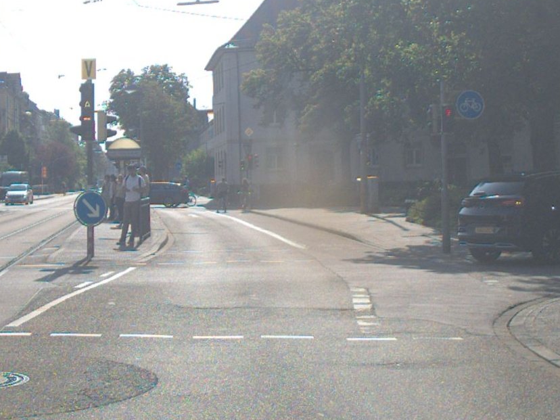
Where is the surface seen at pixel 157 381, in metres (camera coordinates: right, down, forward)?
(-0.91, 1.21, 8.07)

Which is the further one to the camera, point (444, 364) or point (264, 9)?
point (264, 9)

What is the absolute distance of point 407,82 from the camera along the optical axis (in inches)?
1164

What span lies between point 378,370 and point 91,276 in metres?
9.34

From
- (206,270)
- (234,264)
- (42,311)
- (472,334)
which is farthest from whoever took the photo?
(234,264)

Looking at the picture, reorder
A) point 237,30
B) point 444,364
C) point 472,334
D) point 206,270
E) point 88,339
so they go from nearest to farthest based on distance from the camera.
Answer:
point 444,364 < point 88,339 < point 472,334 < point 206,270 < point 237,30

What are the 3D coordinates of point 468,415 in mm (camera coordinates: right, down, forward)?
(1213, 1270, 7269)

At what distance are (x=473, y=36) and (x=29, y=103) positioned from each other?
12.0 meters

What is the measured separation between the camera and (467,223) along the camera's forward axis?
1960 centimetres

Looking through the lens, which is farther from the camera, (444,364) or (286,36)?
(286,36)

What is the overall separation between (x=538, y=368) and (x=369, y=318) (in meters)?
3.27

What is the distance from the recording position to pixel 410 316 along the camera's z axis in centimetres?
1237

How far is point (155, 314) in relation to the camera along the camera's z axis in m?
12.4

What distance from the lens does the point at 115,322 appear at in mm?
11649

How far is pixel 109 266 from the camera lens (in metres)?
19.6

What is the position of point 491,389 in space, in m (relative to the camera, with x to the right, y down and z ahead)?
(1.54, 1.24, 8.19)

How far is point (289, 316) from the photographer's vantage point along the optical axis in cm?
1227

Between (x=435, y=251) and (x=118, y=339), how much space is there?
1454 cm

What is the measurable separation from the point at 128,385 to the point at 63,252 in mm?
14734

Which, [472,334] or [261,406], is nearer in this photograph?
[261,406]

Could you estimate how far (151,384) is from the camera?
317 inches

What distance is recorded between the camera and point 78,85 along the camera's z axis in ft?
69.2

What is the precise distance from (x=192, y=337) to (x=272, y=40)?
59200mm
